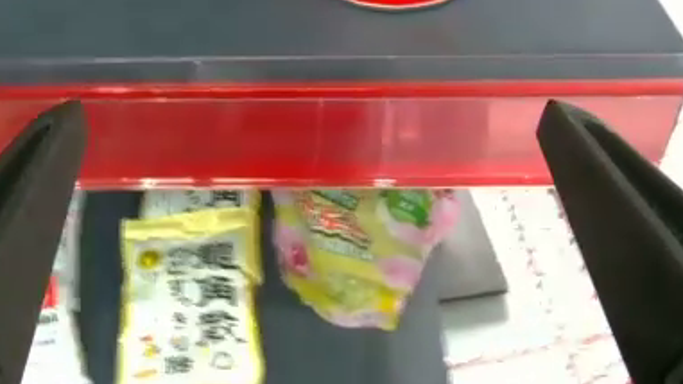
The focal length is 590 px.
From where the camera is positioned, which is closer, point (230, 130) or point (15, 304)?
point (15, 304)

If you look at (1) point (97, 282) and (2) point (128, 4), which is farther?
(1) point (97, 282)

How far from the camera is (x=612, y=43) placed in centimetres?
20.7

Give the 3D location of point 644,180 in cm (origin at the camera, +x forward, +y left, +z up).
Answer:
(10.3, -4.9, 0.2)

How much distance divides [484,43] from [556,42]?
0.024 metres

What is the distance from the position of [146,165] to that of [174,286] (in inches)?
14.34

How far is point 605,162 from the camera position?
0.346 feet

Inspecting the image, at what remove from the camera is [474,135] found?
0.211 metres

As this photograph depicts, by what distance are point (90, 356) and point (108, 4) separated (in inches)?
16.31

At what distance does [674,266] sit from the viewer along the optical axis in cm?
8.8

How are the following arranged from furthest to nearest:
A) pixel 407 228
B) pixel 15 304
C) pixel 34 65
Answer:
pixel 407 228, pixel 34 65, pixel 15 304

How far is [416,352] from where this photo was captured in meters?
0.561

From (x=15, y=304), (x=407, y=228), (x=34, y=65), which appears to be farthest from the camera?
(x=407, y=228)

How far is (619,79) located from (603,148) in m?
0.109

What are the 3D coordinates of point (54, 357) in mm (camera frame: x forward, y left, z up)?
(510, 258, -150)

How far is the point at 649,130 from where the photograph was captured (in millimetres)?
217

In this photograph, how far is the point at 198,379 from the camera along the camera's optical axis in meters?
0.504

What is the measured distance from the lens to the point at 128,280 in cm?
53.9

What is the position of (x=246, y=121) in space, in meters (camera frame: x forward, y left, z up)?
(0.196, 0.033, 0.024)

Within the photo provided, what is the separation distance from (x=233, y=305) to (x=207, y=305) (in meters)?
0.025

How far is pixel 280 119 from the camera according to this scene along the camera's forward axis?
0.197m

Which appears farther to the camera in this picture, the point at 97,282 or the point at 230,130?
the point at 97,282

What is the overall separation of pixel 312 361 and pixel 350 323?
4.9 centimetres
